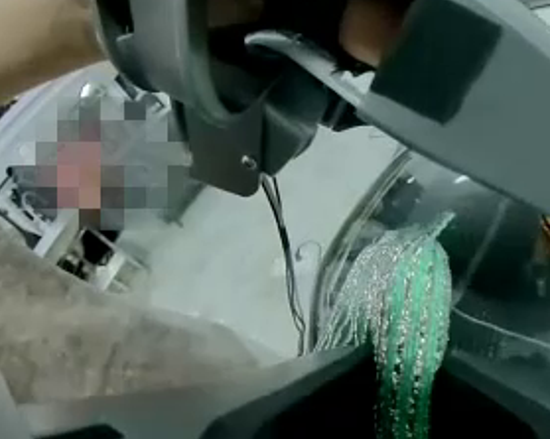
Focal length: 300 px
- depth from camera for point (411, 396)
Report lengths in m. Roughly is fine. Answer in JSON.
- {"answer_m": 0.07}
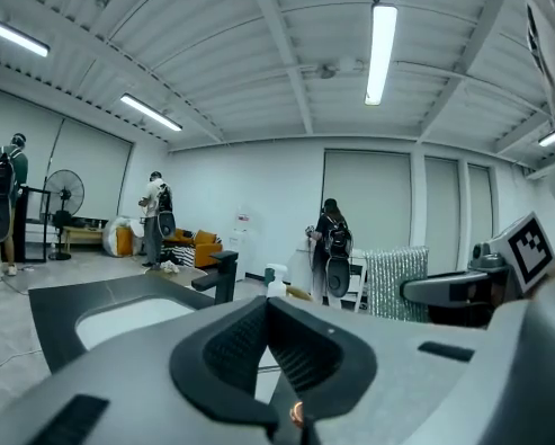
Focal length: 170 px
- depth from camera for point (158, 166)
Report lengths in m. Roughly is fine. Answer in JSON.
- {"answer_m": 3.75}
